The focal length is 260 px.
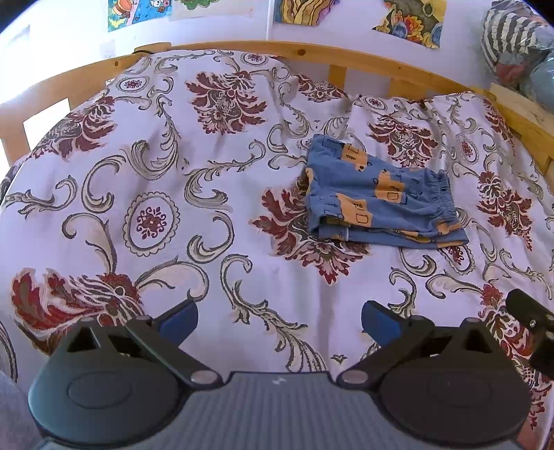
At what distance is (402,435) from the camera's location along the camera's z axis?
3.7 centimetres

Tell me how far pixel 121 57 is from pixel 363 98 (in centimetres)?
67.8

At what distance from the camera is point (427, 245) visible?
0.303 meters

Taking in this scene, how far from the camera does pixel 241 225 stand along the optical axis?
11.91 inches

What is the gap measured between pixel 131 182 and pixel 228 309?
189mm

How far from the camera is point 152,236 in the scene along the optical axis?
0.259m

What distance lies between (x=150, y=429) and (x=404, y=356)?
0.235 feet

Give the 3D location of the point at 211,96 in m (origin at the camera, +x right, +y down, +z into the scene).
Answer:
(-0.128, -0.268, 0.412)

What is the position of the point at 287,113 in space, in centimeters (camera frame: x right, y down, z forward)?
(1.5, -27.0, 50.3)

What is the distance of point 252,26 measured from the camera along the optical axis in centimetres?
57.3

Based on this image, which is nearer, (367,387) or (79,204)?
(367,387)

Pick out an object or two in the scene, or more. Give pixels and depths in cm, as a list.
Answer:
- grey ribbed plate [277,411]: 4.8 cm
- silver rivet [202,376]: 5.9 cm

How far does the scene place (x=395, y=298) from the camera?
0.248 metres

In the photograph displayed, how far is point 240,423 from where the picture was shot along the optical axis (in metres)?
0.044

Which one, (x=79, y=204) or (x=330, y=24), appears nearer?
(x=79, y=204)

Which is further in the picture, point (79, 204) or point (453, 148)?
point (453, 148)

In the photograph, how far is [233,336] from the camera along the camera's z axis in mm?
196

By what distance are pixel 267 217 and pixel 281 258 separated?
64 millimetres
